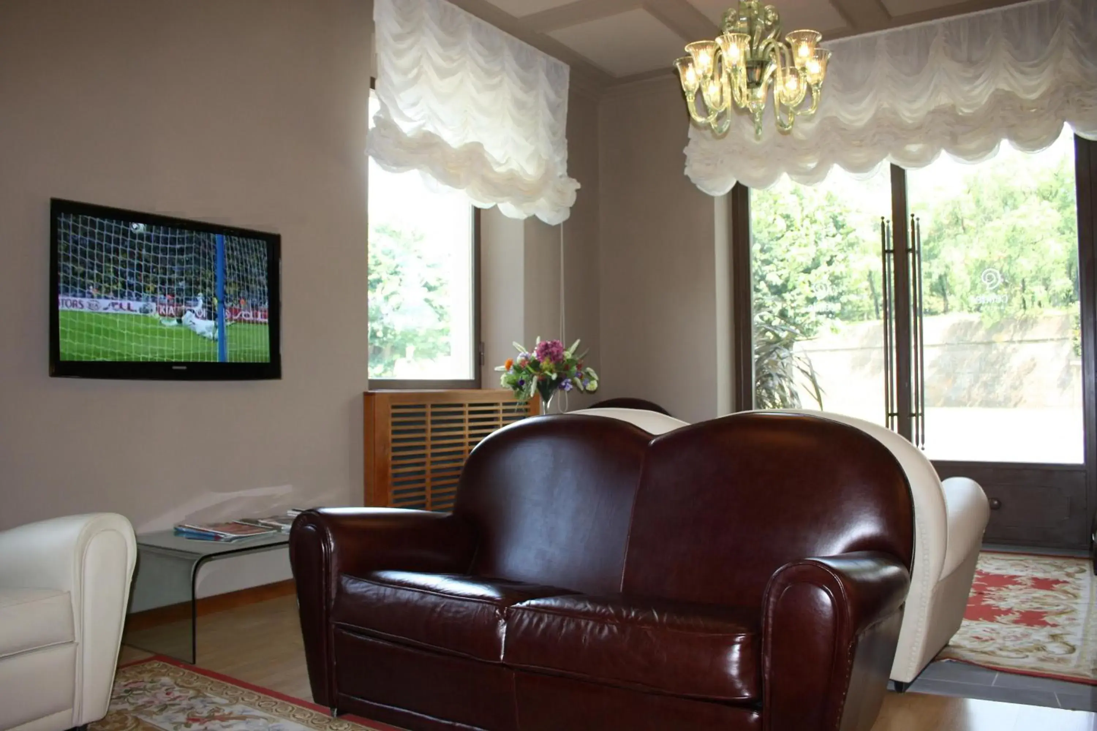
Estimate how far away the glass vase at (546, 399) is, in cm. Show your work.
Endpoints: (541, 380), (547, 413)
True size ≈ 16.7 cm
Apparent size = √((547 − 541)² + (413 − 380)²) = 34 px
Focal length ≈ 910 px
Distance from the camera = focal length × true size / apparent size = 910 × 16.7 / 34 = 447.0 cm
